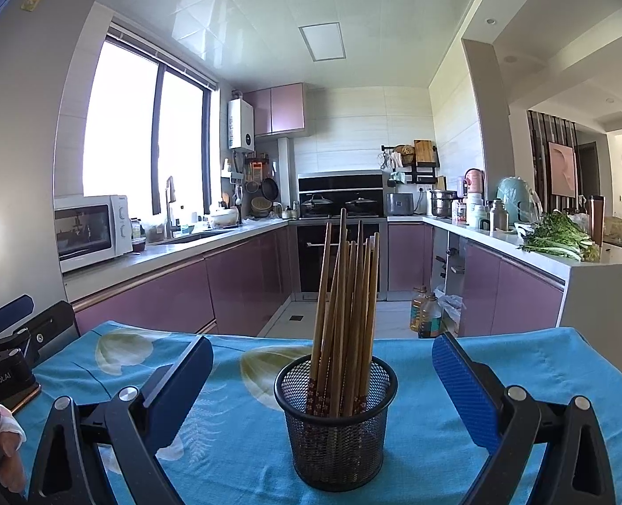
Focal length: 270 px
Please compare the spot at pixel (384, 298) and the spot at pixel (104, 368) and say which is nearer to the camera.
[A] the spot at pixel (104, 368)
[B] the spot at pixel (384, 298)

A

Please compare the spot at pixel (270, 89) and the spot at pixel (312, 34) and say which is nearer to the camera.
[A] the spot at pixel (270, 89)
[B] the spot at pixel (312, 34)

B

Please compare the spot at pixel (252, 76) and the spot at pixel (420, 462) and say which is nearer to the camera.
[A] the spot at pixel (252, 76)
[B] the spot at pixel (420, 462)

B

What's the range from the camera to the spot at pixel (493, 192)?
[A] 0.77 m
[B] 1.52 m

B

